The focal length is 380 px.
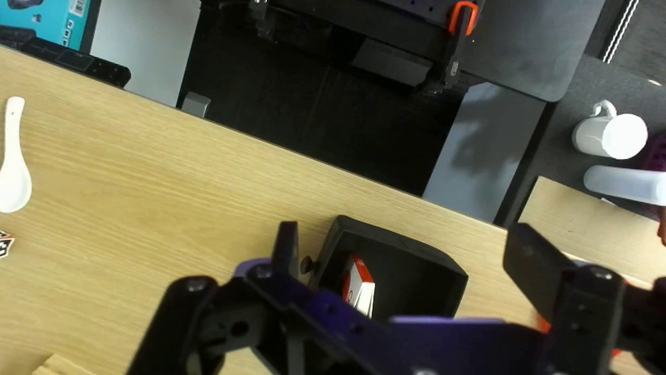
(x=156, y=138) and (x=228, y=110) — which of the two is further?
(x=228, y=110)

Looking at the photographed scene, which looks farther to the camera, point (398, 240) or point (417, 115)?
point (417, 115)

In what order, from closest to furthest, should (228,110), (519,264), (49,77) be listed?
(519,264) < (49,77) < (228,110)

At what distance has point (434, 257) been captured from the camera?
45.4cm

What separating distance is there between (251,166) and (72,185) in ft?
0.731

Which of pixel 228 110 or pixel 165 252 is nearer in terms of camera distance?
pixel 165 252

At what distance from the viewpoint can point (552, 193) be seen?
733mm

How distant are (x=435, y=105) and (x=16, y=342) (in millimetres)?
1175

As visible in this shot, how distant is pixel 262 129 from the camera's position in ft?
4.184

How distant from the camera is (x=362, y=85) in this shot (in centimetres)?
124.9

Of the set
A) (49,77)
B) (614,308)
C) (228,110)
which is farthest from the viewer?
(228,110)

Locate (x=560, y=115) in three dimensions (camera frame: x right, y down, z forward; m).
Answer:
(0.424, -0.137, 0.712)

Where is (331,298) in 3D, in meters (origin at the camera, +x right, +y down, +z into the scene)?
(0.000, 0.027, 0.096)

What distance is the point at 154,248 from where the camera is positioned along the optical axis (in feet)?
1.638

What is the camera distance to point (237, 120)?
1.268 metres

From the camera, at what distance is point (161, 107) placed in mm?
472

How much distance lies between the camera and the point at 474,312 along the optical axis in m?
0.529

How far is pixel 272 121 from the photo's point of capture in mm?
1268

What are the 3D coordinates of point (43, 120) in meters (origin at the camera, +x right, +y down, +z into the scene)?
(-0.351, -0.083, 0.464)

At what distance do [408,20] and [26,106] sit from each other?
1.598 feet

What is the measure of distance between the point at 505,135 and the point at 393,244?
55.3 centimetres

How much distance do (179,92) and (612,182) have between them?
3.829ft

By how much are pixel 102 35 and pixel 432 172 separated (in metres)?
1.003
